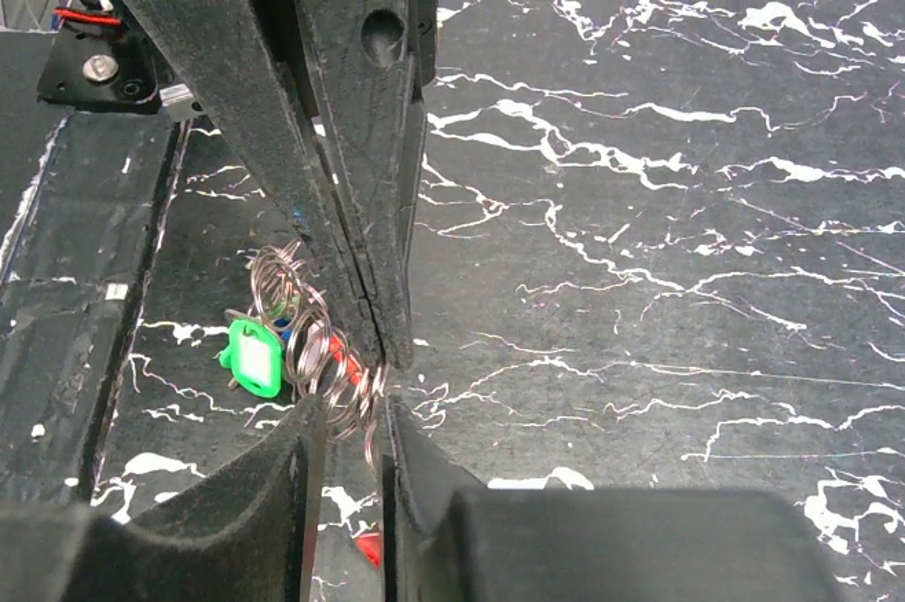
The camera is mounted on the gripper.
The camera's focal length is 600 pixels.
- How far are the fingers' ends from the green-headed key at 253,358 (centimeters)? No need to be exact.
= 10
